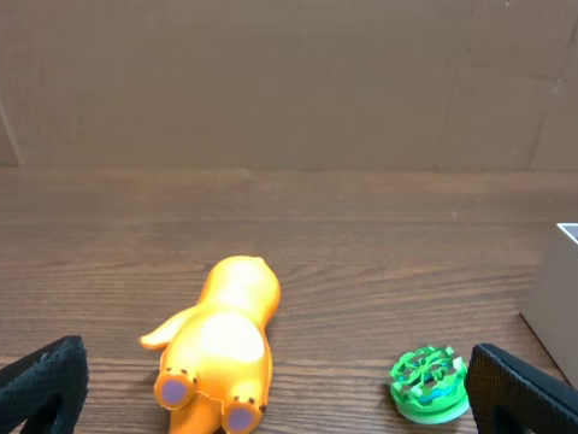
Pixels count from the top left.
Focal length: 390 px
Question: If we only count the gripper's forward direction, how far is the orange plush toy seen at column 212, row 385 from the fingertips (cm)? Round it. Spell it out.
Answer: eight centimetres

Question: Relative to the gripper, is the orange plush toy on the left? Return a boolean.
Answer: true

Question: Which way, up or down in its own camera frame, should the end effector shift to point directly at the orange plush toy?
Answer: down

